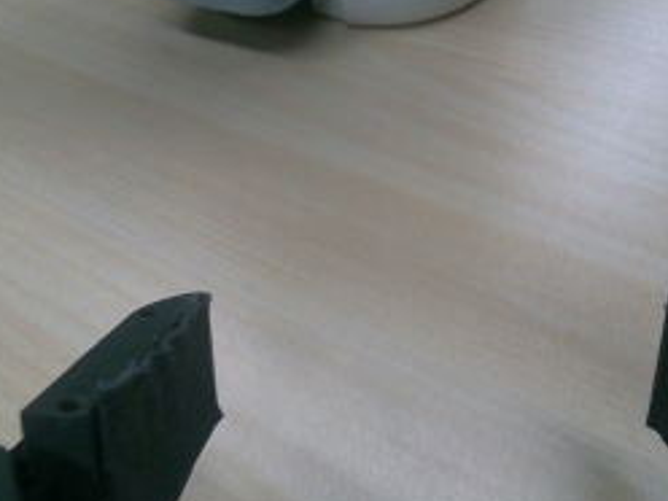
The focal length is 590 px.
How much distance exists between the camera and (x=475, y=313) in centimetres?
13.8

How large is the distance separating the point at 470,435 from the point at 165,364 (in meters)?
0.07

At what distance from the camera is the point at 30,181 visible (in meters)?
0.18

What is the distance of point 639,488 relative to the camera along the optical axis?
0.11m

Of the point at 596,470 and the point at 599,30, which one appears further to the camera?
the point at 599,30

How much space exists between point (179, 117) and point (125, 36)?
60 millimetres

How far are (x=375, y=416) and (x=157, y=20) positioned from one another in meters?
0.19

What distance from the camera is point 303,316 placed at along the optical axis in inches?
5.60

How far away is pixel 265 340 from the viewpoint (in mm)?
139

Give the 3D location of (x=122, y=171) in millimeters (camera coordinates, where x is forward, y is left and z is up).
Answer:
(182, 63, 24)

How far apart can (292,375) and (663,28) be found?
0.619 ft

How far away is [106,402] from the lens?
62 mm

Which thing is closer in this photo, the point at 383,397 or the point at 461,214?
the point at 383,397

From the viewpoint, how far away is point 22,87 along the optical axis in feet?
0.71

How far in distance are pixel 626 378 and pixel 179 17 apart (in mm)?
208

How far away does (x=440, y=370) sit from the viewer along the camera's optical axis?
5.10 inches

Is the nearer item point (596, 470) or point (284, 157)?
point (596, 470)

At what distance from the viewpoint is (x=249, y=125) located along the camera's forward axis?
191 millimetres

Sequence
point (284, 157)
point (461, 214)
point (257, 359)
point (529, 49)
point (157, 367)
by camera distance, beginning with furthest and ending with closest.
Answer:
point (529, 49) > point (284, 157) > point (461, 214) > point (257, 359) > point (157, 367)

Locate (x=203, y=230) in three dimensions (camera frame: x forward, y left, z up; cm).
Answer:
(16.3, 3.5, 0.5)

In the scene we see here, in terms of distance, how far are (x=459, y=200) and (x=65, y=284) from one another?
0.349 ft

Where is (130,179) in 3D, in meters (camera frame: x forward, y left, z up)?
(0.179, 0.060, 0.021)

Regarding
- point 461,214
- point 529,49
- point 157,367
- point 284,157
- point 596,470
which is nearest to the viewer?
point 157,367
